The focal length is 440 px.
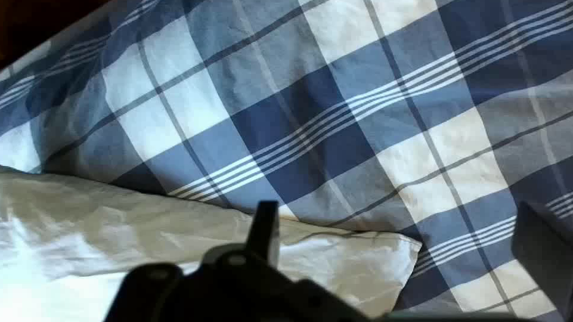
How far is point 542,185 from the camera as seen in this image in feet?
2.21

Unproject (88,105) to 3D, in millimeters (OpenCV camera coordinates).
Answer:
(-286, -80, 656)

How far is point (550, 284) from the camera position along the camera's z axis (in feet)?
0.43

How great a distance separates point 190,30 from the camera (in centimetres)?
60.0

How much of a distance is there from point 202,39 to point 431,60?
30.9 cm

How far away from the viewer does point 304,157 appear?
2.106ft

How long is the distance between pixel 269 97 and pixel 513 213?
44.1cm

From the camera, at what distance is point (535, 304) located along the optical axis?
30.97 inches

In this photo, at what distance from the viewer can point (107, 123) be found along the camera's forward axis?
65.1 centimetres

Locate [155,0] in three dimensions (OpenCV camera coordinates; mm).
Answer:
(-184, -228, 637)

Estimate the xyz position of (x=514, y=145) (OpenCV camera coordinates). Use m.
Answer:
(0.344, -0.023, 0.641)

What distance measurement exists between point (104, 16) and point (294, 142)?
1.176 feet

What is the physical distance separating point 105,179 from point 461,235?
1.888 ft

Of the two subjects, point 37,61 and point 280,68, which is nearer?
point 280,68

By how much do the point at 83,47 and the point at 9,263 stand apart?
0.33 meters

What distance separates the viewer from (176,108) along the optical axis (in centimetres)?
62.8

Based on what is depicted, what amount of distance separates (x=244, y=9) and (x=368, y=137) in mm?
245

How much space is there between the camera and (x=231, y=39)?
58.9 centimetres

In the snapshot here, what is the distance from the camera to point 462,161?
0.65m

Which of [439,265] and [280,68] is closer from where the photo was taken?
[280,68]
